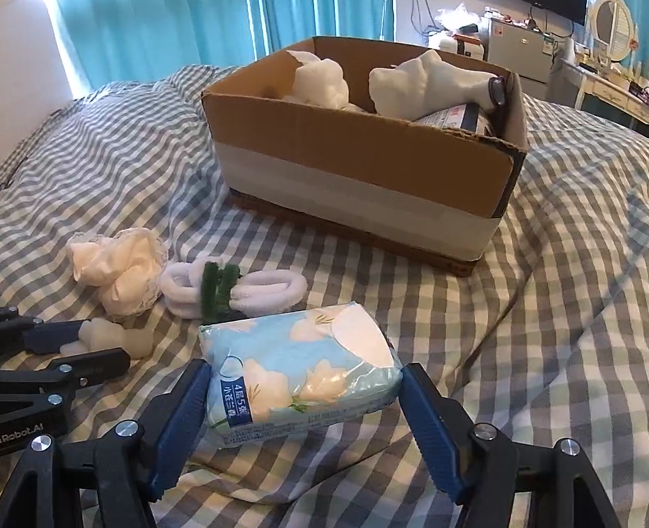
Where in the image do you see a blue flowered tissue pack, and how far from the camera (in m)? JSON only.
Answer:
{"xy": [297, 374], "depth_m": 0.103}

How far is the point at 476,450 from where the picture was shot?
6.3cm

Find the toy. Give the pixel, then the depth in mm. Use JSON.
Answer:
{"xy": [113, 338], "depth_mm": 160}

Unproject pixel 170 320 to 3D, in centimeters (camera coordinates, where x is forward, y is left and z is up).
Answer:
(20.2, 10.7, -3.8)

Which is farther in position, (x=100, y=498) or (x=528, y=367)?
(x=528, y=367)

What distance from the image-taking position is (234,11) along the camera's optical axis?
1443 millimetres

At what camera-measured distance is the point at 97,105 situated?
39.2cm

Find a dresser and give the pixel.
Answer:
(607, 91)

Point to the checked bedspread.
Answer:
(592, 295)

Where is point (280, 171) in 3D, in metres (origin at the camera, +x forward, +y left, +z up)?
(0.213, 0.030, 0.064)

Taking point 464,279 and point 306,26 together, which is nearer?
point 464,279

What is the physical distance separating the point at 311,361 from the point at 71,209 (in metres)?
0.275

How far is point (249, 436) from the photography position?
95 millimetres

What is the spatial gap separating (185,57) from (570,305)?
1698mm

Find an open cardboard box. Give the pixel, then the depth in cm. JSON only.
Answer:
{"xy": [359, 160], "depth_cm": 17.8}

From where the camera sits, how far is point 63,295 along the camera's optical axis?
179 millimetres

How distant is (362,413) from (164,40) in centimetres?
159.6

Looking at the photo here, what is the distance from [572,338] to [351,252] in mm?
163

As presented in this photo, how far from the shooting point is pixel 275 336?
116mm

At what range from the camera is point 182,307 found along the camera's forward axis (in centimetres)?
19.5

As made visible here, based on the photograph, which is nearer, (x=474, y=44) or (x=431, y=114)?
(x=431, y=114)

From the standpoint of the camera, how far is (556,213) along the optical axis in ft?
0.661
